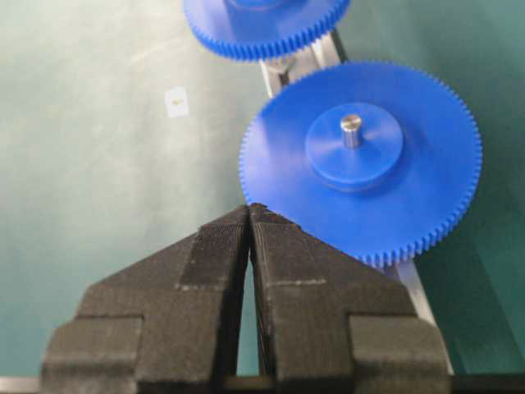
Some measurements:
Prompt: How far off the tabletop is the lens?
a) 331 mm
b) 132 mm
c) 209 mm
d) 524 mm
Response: a

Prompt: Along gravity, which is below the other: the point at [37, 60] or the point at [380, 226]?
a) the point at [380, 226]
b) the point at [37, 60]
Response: b

